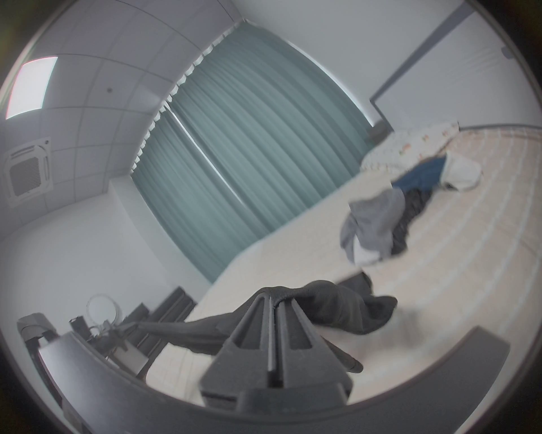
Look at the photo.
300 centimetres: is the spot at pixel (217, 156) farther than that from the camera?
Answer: Nope
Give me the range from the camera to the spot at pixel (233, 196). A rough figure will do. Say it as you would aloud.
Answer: One hundred eighty-one centimetres
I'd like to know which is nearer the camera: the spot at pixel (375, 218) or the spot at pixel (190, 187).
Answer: The spot at pixel (375, 218)
